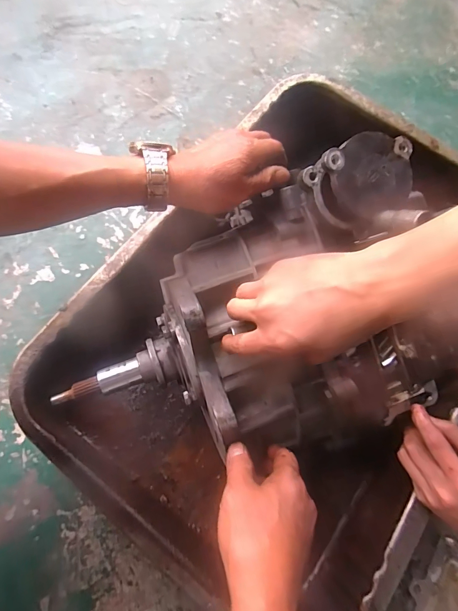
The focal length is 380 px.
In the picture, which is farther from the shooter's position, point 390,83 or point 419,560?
point 390,83

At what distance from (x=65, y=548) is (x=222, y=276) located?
0.379m

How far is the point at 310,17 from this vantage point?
0.721m

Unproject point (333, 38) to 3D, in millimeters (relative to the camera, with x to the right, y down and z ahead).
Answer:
(204, -527, 716)

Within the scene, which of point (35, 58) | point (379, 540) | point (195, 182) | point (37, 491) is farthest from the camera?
point (35, 58)

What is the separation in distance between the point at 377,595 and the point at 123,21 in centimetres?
94.7

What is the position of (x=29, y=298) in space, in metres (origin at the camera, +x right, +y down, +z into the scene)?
(-0.289, -0.012, 0.532)

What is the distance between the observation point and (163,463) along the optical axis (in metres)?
0.487

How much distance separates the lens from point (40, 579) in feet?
1.473

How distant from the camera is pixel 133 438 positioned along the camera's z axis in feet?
1.600

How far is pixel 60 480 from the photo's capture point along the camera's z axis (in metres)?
0.474

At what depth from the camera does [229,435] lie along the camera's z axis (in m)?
0.373

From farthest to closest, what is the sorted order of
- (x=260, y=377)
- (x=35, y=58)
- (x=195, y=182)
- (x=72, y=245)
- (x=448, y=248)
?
1. (x=35, y=58)
2. (x=72, y=245)
3. (x=260, y=377)
4. (x=195, y=182)
5. (x=448, y=248)

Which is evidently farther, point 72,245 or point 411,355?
point 72,245

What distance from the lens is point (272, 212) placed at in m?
0.370

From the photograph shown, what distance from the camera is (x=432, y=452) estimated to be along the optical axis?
36.9 centimetres

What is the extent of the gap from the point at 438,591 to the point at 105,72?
90.5 centimetres

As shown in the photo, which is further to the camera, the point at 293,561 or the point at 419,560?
the point at 419,560

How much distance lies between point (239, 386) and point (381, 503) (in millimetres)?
237

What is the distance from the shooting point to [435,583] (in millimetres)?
475

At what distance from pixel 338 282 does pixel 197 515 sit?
1.181 ft

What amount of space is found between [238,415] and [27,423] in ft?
0.726

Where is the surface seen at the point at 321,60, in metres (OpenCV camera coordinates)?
(0.175, -0.468, 0.696)
